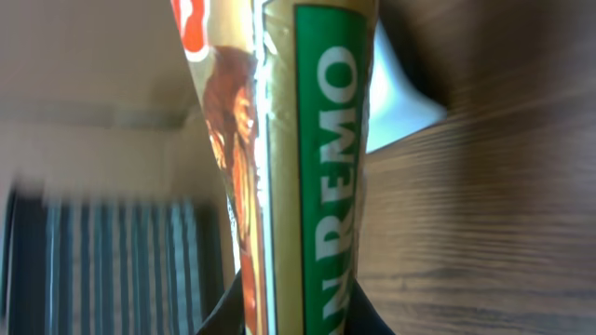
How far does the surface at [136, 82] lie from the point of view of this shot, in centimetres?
I'd estimate 54.1 cm.

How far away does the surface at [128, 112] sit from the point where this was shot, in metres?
Approximately 0.623 m.

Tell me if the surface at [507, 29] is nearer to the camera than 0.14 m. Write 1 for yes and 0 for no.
0

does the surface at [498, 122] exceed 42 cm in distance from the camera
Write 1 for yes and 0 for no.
0

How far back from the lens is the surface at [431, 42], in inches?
8.6 in from the camera.

